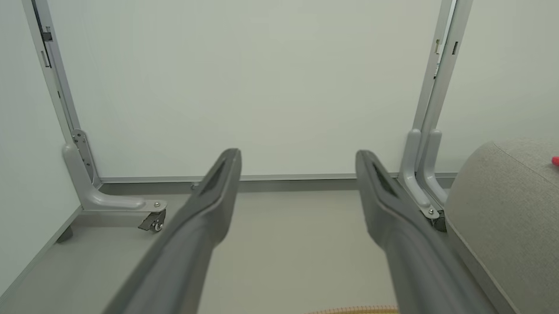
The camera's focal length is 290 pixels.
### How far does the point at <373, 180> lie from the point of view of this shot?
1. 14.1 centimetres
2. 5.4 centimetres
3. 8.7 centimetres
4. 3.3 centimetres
3

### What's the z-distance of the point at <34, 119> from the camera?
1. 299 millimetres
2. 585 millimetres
2

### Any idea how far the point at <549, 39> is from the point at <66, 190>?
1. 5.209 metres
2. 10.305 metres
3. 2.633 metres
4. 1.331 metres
4

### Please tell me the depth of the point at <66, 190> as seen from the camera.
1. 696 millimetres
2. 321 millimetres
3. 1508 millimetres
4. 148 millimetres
1

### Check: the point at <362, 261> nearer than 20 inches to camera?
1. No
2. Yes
1

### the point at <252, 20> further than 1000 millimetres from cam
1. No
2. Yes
1

